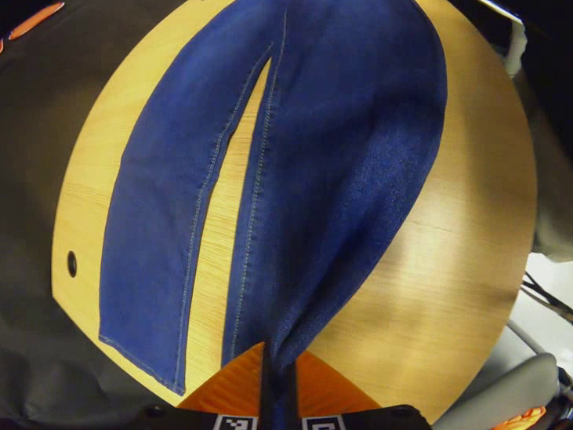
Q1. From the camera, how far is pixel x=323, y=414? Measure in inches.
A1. around 2.4 in

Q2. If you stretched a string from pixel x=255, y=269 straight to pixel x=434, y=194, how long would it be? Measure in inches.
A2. around 6.9 in

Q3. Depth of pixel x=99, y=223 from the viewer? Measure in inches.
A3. around 13.0 in

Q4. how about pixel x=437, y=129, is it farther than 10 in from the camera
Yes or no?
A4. no

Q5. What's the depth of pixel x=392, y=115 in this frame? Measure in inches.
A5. around 7.4 in

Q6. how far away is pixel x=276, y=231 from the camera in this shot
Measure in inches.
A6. around 8.6 in

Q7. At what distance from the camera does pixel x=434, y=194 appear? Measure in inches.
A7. around 7.1 in

